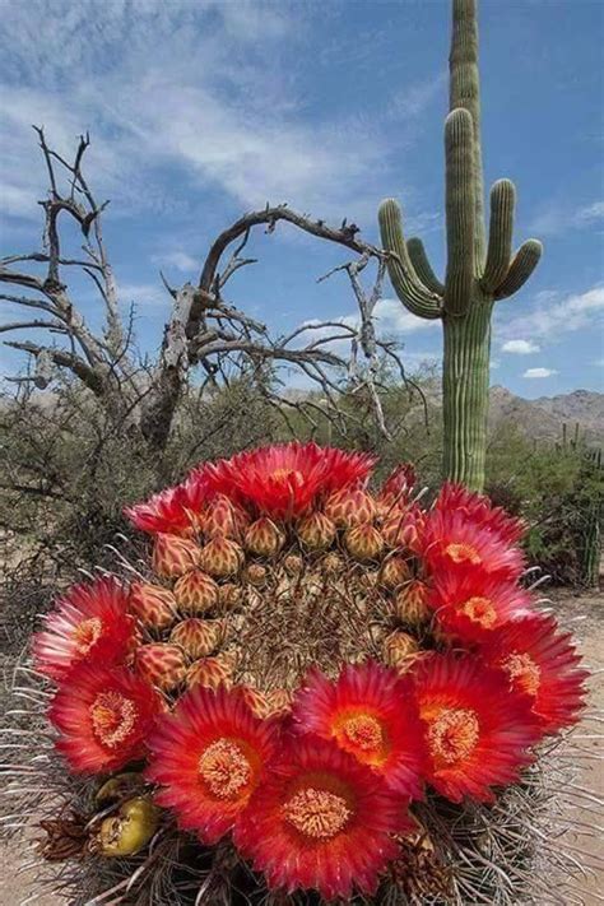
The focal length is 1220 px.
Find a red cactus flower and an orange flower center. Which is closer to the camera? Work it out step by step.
Red cactus flower: at (287, 475), depth ≈ 42.9 cm
Orange flower center: at (317, 813), depth ≈ 38.4 cm
Comparison: 38.4 < 42.9
Closer: orange flower center
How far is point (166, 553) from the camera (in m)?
0.419
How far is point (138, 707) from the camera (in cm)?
39.7
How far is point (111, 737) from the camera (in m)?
0.397
